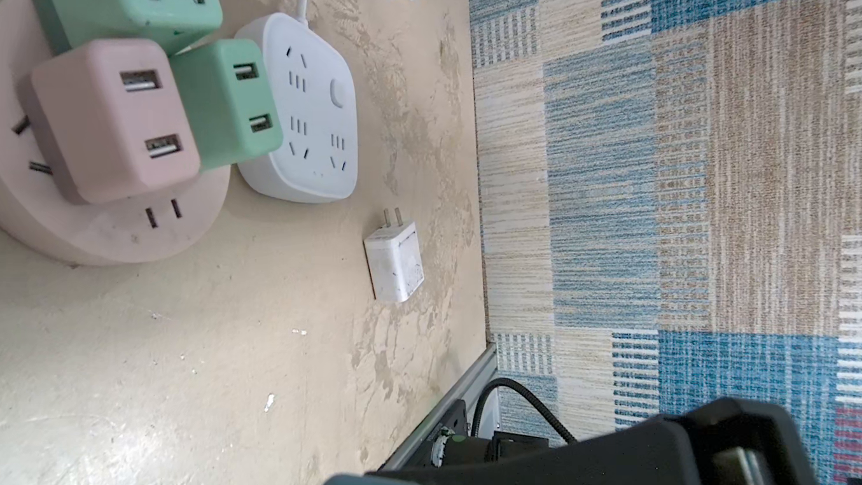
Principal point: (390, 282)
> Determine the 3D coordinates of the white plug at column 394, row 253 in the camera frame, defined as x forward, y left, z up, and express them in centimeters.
(36.8, -2.2, 1.7)
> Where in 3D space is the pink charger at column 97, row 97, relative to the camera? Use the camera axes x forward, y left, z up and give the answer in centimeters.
(12.0, 7.6, 4.6)
